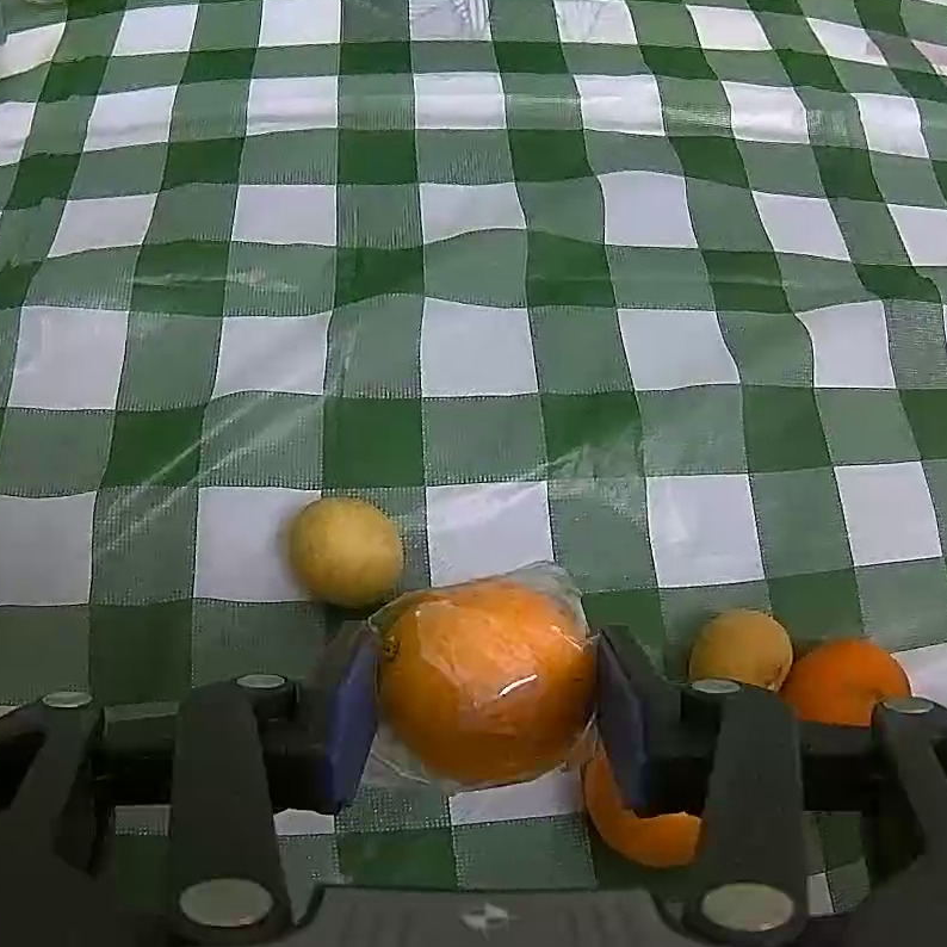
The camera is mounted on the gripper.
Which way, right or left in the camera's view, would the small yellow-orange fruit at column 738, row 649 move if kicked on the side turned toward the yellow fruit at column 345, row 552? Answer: right
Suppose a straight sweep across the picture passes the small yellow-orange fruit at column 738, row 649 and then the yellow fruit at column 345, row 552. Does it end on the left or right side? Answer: left
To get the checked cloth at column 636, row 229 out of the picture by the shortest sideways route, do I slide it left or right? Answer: right
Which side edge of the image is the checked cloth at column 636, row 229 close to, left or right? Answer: right
